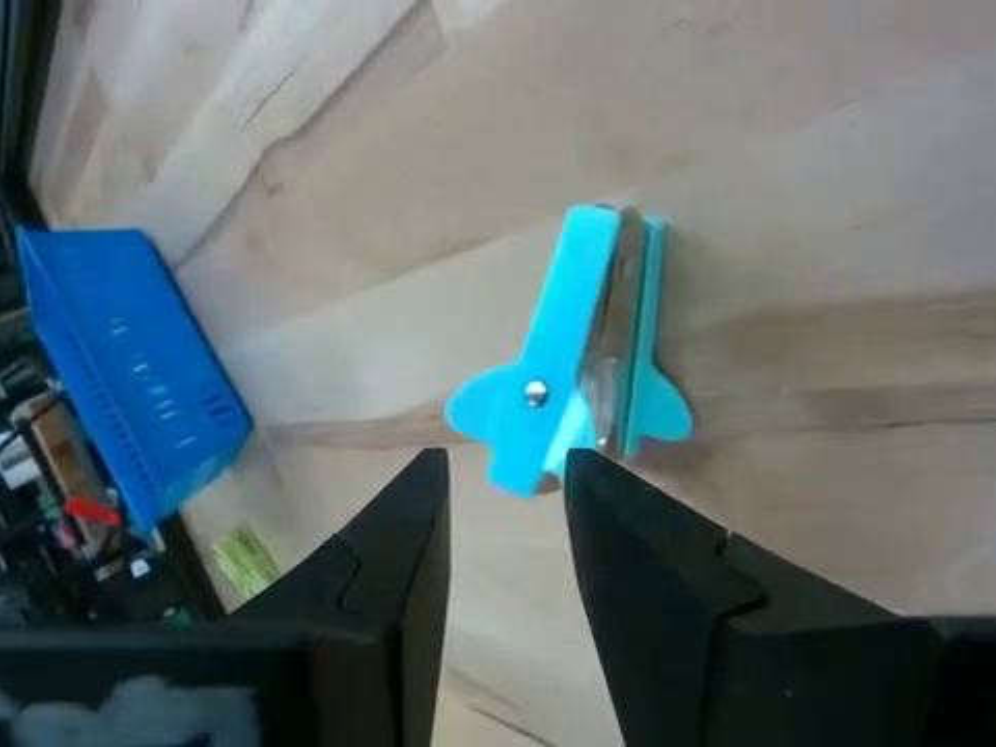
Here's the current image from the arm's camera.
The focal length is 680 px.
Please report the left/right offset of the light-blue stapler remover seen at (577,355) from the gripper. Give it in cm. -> 1.1 centimetres right.
